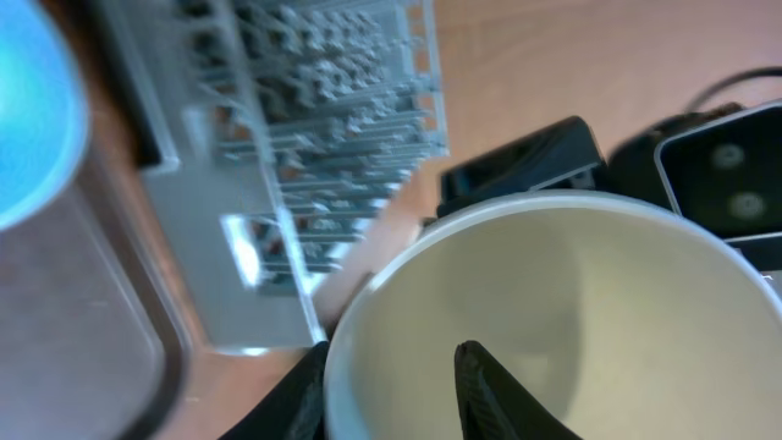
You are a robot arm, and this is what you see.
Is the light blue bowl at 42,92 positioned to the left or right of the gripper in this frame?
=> Left.
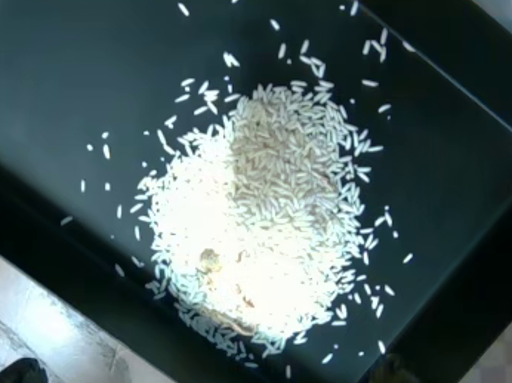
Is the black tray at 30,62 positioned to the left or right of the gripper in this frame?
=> Left.
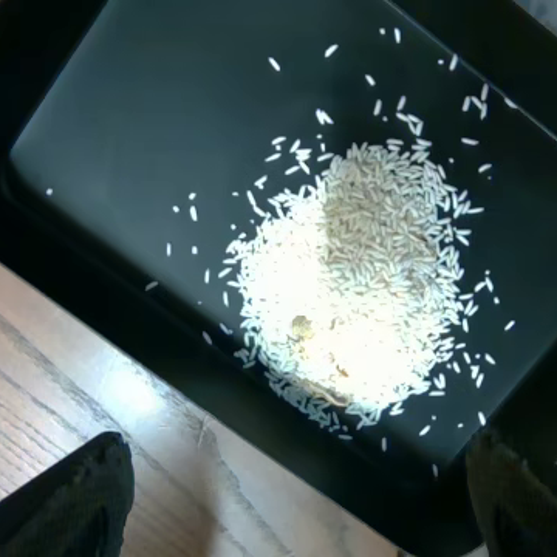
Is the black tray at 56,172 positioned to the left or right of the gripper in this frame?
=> Left.
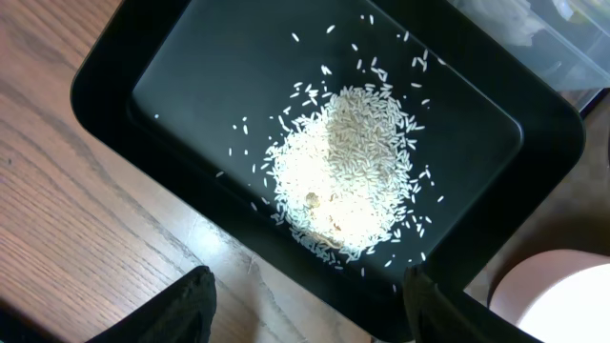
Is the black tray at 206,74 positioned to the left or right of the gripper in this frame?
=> Left.
